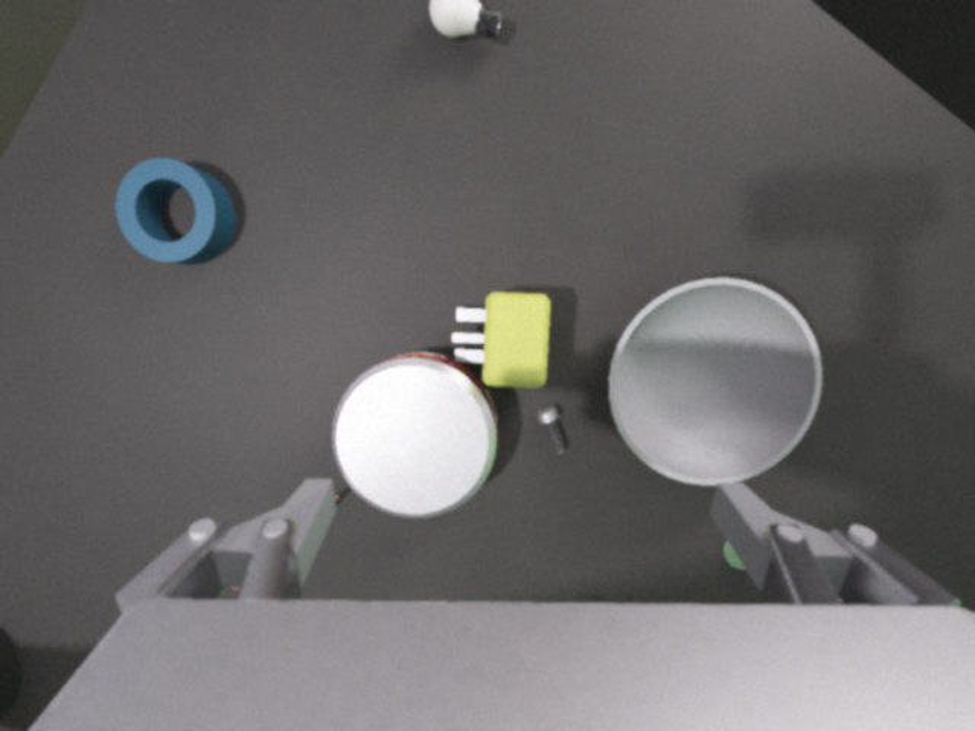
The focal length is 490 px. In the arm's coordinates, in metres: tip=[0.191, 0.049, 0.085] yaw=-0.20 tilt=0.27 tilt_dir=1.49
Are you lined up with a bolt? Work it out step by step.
Bolt: at (552, 427)
Spot straight below the gripper: (512, 388)
Error right in the picture ~ 0.022 m
Error up in the picture ~ -0.020 m
Picture right, in the arm's axes = (cos(yaw), sin(yaw)) = (cos(-0.20), sin(-0.20)) = (0.980, -0.199)
Picture up, in the arm's axes = (-sin(yaw), cos(yaw)) = (0.199, 0.980)
Move = error right * picture right + error up * picture up = 0.022 * (0.980, -0.199) + (-0.020) * (0.199, 0.980) = (0.018, -0.024) m
Target = tip + move = (0.191, 0.049) + (0.018, -0.024) = (0.209, 0.025) m
Length of the move = sqrt(0.018**2 + (-0.024)**2) = 0.030 m
Lined up (within 0.02 m)? 0.030 >= 0.02, so no
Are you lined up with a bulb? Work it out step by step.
Bulb: at (465, 19)
Spot straight below the gripper: (512, 388)
Error right in the picture ~ -0.025 m
Error up in the picture ~ 0.186 m
Picture right, in the arm's axes = (cos(yaw), sin(yaw)) = (cos(-0.20), sin(-0.20)) = (0.980, -0.199)
Picture up, in the arm's axes = (-sin(yaw), cos(yaw)) = (0.199, 0.980)
Move = error right * picture right + error up * picture up = -0.025 * (0.980, -0.199) + 0.186 * (0.199, 0.980) = (0.013, 0.187) m
Target = tip + move = (0.191, 0.049) + (0.013, 0.187) = (0.204, 0.236) m
Length of the move = sqrt(0.013**2 + 0.187**2) = 0.187 m
Lined up (within 0.02 m)? 0.187 >= 0.02, so no
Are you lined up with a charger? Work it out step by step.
Charger: at (509, 338)
Spot straight below the gripper: (512, 388)
Error right in the picture ~ -0.002 m
Error up in the picture ~ 0.032 m
Picture right, in the arm's axes = (cos(yaw), sin(yaw)) = (cos(-0.20), sin(-0.20)) = (0.980, -0.199)
Picture up, in the arm's axes = (-sin(yaw), cos(yaw)) = (0.199, 0.980)
Move = error right * picture right + error up * picture up = -0.002 * (0.980, -0.199) + 0.032 * (0.199, 0.980) = (0.004, 0.032) m
Target = tip + move = (0.191, 0.049) + (0.004, 0.032) = (0.195, 0.081) m
Length of the move = sqrt(0.004**2 + 0.032**2) = 0.032 m
Lined up (within 0.02 m)? 0.032 >= 0.02, so no
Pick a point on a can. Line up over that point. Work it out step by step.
Can: at (415, 434)
Spot straight below the gripper: (512, 388)
Error right in the picture ~ -0.050 m
Error up in the picture ~ -0.017 m
Picture right, in the arm's axes = (cos(yaw), sin(yaw)) = (cos(-0.20), sin(-0.20)) = (0.980, -0.199)
Picture up, in the arm's axes = (-sin(yaw), cos(yaw)) = (0.199, 0.980)
Move = error right * picture right + error up * picture up = -0.050 * (0.980, -0.199) + (-0.017) * (0.199, 0.980) = (-0.052, -0.007) m
Target = tip + move = (0.191, 0.049) + (-0.052, -0.007) = (0.139, 0.042) m
Length of the move = sqrt((-0.052)**2 + (-0.007)**2) = 0.052 m
Lined up before the move (within 0.02 m)? 0.052 >= 0.02, so no
